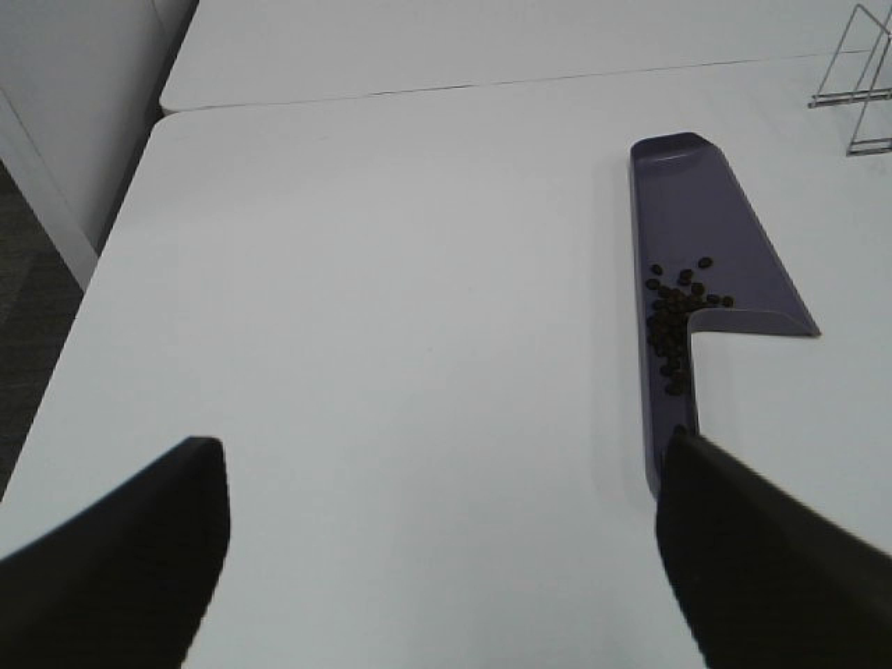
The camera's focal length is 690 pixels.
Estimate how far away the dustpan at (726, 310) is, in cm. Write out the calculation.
Real size ≈ 12.0 cm
Edges: (637, 315), (805, 306)
Size in the image = √((805 − 637)² + (315 − 306)²) = 168 px
Depth = focal length × real size / size in the image = 690 × 12.0 / 168 = 49.3 cm
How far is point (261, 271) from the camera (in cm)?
54.6
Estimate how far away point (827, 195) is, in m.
0.571
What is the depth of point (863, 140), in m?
0.617
